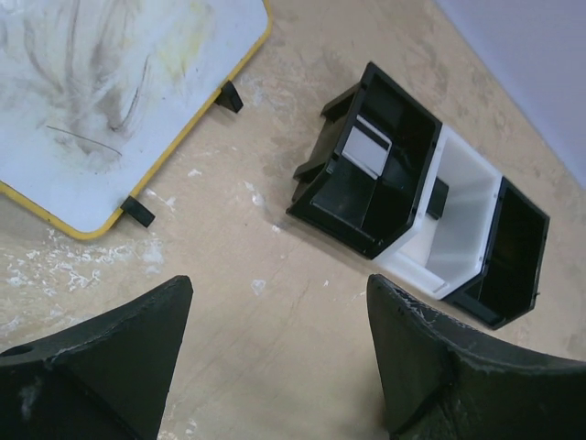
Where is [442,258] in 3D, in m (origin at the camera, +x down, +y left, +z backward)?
(0.048, -0.193, -0.473)

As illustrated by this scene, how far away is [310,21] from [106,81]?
282 mm

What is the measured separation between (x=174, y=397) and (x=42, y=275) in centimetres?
15.8

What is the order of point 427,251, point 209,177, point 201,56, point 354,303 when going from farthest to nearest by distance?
1. point 427,251
2. point 354,303
3. point 209,177
4. point 201,56

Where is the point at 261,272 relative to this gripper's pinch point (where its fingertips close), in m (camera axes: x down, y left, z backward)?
(0.028, 0.030, -0.233)

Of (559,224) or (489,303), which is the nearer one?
(489,303)

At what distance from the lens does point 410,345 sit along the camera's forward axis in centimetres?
9.5

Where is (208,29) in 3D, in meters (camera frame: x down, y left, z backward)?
(-0.177, 0.082, -0.325)

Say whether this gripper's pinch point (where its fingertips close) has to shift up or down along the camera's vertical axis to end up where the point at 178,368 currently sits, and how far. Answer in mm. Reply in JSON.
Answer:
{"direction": "down", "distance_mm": 113}

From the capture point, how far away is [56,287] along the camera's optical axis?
295 millimetres

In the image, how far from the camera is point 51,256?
296 millimetres

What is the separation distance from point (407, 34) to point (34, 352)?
23.16 inches

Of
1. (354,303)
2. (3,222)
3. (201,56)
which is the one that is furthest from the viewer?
(354,303)

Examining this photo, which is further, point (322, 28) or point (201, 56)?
point (322, 28)

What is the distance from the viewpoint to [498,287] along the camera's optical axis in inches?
20.42

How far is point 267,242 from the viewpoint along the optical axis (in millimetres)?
388

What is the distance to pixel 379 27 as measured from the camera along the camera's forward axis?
0.498 m

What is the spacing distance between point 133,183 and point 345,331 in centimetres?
28.3

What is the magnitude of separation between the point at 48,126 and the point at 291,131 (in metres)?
0.243

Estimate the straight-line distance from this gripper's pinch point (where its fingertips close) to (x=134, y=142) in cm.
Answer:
21.3

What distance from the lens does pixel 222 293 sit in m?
0.359

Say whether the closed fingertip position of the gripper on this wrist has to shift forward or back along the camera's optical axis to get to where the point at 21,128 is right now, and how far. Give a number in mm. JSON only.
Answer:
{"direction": "forward", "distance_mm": 80}

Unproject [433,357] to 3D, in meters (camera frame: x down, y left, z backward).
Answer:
(0.030, -0.031, -0.080)

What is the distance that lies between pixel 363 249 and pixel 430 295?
0.405 ft

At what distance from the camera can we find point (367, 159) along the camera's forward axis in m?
0.455

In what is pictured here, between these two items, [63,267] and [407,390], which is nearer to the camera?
[407,390]

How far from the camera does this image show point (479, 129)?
582 mm
